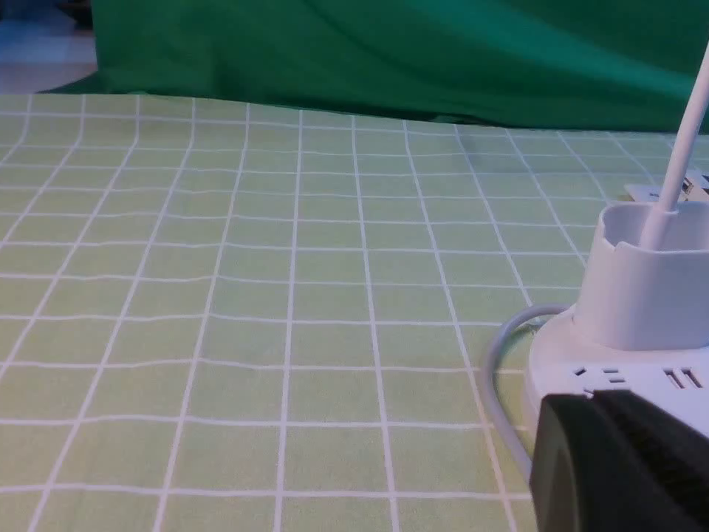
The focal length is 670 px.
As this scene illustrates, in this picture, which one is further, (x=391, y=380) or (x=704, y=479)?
(x=391, y=380)

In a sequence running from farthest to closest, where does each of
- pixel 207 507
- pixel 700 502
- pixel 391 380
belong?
1. pixel 391 380
2. pixel 207 507
3. pixel 700 502

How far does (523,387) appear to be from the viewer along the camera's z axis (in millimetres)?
334

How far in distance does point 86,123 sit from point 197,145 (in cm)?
11.6

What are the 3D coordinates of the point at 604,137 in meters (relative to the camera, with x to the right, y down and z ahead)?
(0.230, -0.118, 0.626)

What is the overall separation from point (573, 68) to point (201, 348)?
43.3cm

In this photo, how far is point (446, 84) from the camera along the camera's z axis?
628mm

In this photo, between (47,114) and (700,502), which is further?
(47,114)

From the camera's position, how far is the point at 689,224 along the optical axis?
12.94 inches

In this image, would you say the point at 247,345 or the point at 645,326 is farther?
the point at 247,345

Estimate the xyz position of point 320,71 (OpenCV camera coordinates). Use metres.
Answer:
(-0.032, -0.184, 0.634)

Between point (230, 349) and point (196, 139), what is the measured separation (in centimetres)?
28.9

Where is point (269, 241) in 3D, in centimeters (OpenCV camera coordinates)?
(-5.9, -1.7, 46.4)

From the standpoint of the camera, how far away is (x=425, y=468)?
30.3 cm

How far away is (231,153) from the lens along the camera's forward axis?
57.8 cm

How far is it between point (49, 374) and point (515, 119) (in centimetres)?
46.8

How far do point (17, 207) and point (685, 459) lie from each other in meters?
0.50

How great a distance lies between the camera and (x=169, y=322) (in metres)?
0.39

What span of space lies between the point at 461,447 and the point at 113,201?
33.2 cm

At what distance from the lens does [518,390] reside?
34.8cm

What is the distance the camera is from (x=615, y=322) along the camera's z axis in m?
0.32

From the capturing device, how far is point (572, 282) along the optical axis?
0.43 m

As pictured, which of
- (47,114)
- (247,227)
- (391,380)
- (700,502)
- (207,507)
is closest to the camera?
(700,502)
